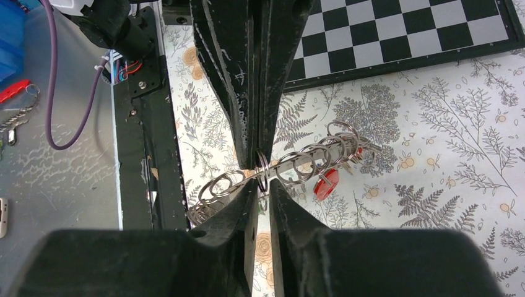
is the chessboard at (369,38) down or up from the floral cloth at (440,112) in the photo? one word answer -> up
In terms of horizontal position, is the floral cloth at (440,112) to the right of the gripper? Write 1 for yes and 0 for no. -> 1
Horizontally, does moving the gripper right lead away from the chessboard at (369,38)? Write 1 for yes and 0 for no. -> 0
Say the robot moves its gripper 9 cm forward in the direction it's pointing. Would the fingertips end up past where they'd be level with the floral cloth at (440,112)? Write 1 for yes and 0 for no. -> 0
